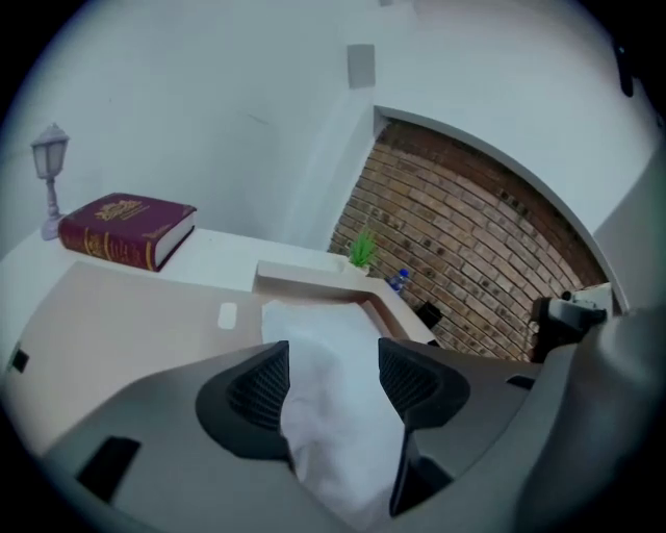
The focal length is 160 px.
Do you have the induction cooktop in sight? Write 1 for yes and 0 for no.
0

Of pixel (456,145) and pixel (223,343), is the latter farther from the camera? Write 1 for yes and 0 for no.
0

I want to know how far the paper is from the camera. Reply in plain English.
The camera's distance to the paper comes out to 17.9 cm.

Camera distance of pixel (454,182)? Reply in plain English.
The z-distance from the camera to pixel (454,182) is 57.8 cm.

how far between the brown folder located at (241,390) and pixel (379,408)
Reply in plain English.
I can't see the brown folder here.

